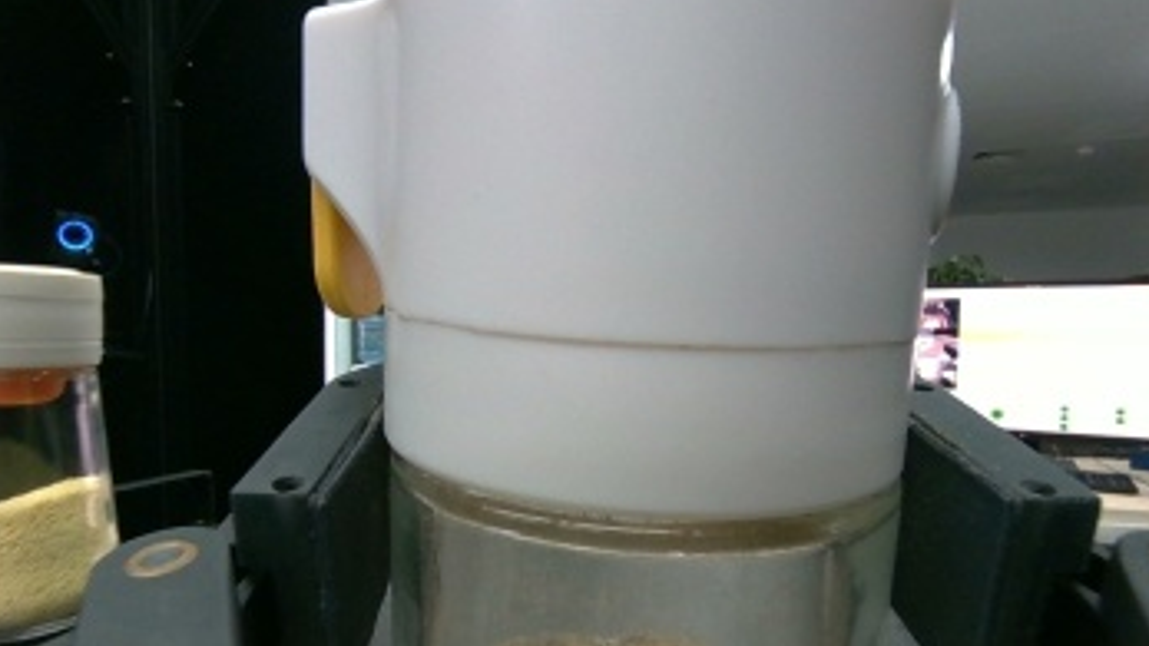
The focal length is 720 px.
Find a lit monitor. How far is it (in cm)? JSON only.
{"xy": [1057, 362], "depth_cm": 177.0}
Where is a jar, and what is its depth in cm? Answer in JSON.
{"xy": [637, 462], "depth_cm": 5.9}
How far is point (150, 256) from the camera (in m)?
1.268
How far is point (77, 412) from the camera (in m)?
0.243
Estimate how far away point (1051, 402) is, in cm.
177.4
